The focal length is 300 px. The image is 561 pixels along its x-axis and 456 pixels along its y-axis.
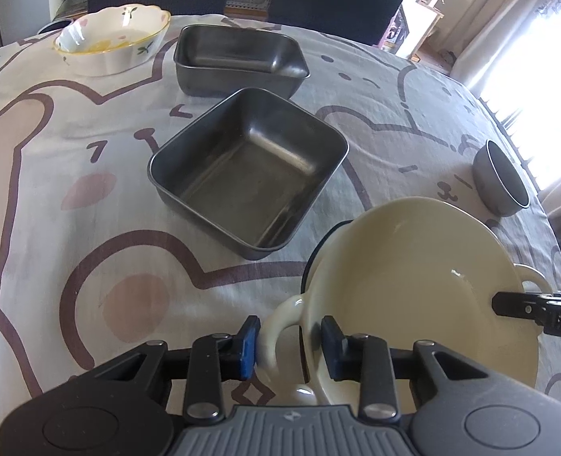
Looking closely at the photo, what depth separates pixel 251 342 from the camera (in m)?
0.109

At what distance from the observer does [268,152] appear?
26.9cm

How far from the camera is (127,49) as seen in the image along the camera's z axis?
0.247m

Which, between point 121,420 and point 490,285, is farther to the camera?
point 490,285

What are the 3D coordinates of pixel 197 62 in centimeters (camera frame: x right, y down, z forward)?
(-9.9, -19.9, 31.0)

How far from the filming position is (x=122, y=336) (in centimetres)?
16.4

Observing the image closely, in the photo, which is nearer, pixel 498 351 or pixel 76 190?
pixel 498 351

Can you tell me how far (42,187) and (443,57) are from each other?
3.240m

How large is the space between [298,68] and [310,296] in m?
0.264

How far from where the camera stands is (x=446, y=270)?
19.5 cm

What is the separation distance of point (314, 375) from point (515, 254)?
36.3cm

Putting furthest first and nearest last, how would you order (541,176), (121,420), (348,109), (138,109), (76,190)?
(541,176), (348,109), (138,109), (76,190), (121,420)

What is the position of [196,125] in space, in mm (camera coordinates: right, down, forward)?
(-61, -76, 206)

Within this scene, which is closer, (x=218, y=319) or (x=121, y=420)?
(x=121, y=420)

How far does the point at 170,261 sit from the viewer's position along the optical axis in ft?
0.646

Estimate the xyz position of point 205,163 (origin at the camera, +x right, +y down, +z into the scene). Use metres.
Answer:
(-0.062, -0.053, 0.238)

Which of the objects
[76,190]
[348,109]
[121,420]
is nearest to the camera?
[121,420]

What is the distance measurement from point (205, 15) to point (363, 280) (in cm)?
45.7

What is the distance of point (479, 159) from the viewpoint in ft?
1.137

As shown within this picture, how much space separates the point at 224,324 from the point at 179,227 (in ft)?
0.254

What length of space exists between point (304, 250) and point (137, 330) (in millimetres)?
135

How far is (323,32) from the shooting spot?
84.0cm

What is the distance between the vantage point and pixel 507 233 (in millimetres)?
332
